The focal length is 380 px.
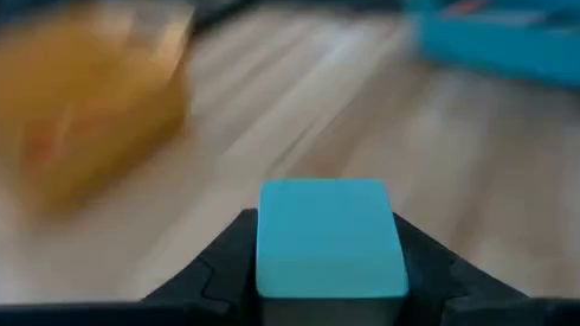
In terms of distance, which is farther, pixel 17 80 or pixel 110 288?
pixel 17 80

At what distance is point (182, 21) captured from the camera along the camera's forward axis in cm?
31.0

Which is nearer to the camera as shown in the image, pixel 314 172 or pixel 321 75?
pixel 314 172

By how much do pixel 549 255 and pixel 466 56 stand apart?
0.220 m

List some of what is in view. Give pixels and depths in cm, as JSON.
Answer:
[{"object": "teal cube", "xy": [328, 242], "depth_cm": 8.0}]

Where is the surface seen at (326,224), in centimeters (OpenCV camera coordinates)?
(0.8, 1.3, 8.4)

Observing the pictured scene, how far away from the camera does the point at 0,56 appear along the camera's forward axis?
0.304 meters

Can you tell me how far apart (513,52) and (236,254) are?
13.56 inches

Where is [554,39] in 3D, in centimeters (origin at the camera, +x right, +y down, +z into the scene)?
(20.9, -9.8, 30.6)

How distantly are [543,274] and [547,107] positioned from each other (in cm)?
17.3

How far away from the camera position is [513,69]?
0.342 meters

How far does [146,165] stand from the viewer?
280 millimetres

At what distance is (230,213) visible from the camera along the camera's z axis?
235mm

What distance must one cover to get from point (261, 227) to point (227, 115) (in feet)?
0.844

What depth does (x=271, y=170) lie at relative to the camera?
26.7cm

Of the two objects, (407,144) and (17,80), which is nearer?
(407,144)

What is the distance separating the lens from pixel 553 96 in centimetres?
31.7

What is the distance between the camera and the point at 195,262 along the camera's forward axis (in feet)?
0.241
